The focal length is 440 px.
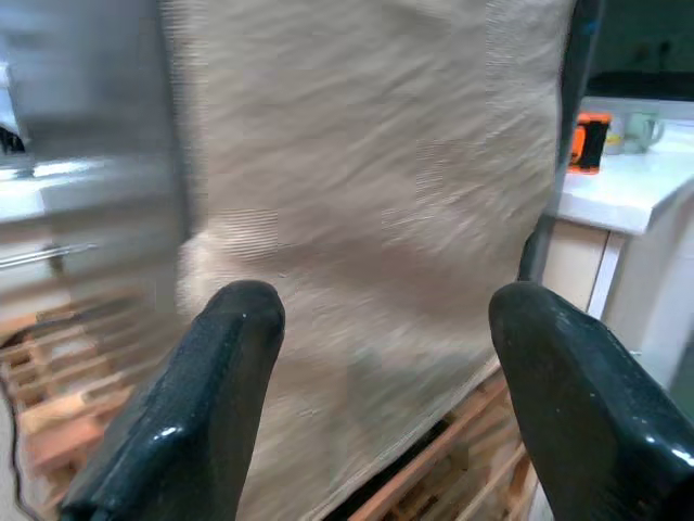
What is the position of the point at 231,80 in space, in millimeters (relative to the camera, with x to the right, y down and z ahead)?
(-44, -66, 160)

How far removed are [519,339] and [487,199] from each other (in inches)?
8.49

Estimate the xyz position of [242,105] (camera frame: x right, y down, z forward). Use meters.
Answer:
(-0.041, -0.059, 0.166)

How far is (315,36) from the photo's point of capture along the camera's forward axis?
6.74 inches

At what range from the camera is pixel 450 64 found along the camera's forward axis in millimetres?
220

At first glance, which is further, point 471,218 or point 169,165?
point 471,218

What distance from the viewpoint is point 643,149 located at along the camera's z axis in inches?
29.39

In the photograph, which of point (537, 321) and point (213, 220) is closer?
point (537, 321)

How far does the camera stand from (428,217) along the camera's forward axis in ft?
0.828

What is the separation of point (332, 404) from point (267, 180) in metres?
0.139

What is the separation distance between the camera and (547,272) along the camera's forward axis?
0.589m

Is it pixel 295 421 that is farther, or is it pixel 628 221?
pixel 628 221

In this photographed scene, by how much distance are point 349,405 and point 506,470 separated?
1.410ft

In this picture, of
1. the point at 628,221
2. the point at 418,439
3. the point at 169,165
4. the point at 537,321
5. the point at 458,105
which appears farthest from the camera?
the point at 628,221

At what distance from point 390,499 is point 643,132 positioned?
0.806 m

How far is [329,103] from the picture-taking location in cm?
18.5

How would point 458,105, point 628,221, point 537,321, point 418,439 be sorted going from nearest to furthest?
point 537,321, point 458,105, point 418,439, point 628,221

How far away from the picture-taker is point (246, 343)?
0.248 feet

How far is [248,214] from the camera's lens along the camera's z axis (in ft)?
0.595

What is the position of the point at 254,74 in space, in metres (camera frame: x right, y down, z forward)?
(-0.037, -0.070, 0.164)

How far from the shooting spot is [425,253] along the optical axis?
0.858 feet

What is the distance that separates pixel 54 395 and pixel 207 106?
38.8cm

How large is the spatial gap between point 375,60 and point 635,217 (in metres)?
0.424
